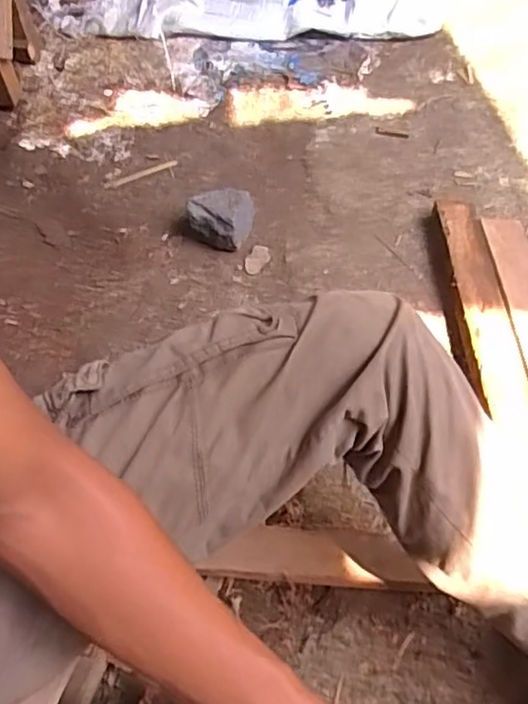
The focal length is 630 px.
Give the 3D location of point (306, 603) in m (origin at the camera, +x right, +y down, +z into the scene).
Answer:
(0.049, 0.293, 0.787)

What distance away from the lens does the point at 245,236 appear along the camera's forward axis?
998mm

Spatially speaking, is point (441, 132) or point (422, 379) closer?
point (422, 379)

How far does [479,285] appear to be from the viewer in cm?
91.1

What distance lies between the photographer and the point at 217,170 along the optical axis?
3.566 ft

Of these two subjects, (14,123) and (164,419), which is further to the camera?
(14,123)

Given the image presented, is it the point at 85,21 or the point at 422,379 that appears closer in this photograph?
the point at 422,379

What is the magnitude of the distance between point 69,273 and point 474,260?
63.6 cm

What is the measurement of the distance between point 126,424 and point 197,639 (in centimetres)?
15.1

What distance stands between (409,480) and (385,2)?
105.7 cm

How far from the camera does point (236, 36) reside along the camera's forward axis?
1.271 metres

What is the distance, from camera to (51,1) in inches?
50.06

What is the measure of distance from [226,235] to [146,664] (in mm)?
668

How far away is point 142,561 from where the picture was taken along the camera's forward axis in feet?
1.280

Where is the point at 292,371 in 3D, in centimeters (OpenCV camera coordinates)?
(2.2, 1.3, 49.3)

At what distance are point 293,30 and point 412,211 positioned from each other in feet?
1.703

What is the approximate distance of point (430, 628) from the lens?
0.760m

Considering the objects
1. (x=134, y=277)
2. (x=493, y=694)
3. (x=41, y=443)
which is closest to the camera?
(x=41, y=443)

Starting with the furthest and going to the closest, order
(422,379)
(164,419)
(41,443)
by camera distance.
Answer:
(422,379) → (164,419) → (41,443)

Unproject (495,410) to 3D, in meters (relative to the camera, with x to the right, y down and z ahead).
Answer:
(0.292, 0.071, 0.827)

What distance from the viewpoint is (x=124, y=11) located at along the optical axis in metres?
1.264

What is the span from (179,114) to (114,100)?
0.458 ft

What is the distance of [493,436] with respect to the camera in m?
0.812
